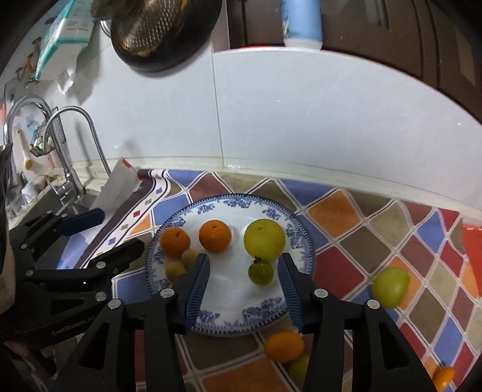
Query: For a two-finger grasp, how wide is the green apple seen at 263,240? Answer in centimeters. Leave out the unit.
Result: 4.7
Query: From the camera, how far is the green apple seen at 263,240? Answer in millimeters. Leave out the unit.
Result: 197
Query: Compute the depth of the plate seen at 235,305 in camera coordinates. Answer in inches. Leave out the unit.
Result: 7.0
